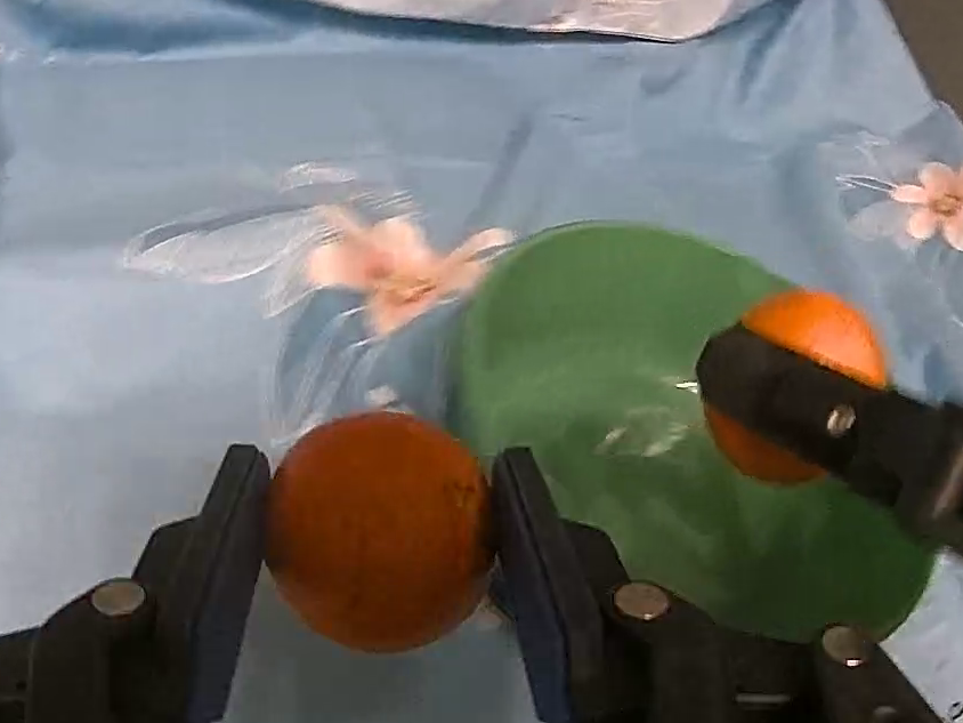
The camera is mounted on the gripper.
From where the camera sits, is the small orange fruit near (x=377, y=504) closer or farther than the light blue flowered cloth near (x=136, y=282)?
Closer
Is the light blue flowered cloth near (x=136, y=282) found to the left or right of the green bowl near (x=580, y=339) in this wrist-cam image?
Left
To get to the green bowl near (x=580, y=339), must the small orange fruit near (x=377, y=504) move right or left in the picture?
Right
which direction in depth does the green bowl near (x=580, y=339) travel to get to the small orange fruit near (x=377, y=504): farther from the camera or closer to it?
Closer
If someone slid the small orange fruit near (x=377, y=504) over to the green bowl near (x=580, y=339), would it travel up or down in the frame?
Up
